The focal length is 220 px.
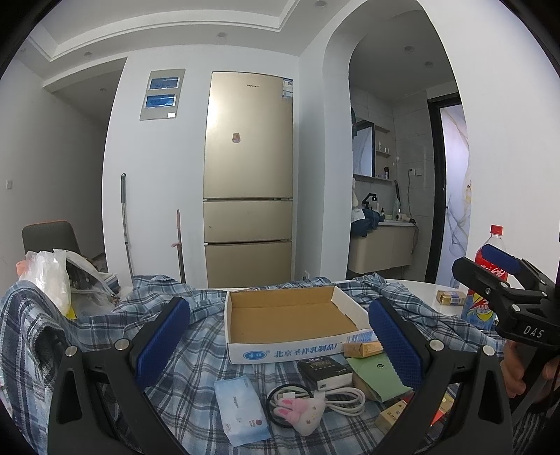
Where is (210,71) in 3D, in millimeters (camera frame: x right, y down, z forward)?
(-598, -1421, 1389)

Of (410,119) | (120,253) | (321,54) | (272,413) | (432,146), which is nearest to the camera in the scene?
(272,413)

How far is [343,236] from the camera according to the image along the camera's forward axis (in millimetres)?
1527

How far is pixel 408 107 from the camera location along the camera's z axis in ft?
5.89

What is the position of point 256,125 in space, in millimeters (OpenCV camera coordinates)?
(-138, -648, 1133)

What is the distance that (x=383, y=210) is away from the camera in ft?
6.99

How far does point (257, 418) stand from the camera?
150mm

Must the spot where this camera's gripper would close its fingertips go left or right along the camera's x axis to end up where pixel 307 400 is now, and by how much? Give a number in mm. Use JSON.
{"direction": "right", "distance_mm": 29}

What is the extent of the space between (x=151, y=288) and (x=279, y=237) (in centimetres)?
93.7

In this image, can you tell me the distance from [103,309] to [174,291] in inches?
7.48

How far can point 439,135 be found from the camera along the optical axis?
60.09 inches

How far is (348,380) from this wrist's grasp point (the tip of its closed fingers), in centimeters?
17.6

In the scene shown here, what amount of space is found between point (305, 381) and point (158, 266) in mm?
1663

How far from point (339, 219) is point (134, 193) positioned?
1590mm

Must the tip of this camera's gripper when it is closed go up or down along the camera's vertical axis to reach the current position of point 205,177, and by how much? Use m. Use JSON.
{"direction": "up", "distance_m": 0.357}

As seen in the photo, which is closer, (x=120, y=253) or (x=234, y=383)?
(x=234, y=383)

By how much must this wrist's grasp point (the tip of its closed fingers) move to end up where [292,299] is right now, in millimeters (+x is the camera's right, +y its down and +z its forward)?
(28, 102, 324)

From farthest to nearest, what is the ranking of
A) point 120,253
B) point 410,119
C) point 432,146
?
point 410,119 > point 432,146 > point 120,253

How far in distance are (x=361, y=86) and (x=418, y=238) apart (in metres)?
1.77

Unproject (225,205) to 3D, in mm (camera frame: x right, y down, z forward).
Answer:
(-305, -168, 1165)

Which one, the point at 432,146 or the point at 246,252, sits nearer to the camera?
the point at 246,252

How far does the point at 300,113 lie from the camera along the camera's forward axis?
1690 mm

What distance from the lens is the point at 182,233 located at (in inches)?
61.76

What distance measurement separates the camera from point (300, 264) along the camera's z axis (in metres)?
1.83

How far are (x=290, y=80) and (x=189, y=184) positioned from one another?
106.3 cm
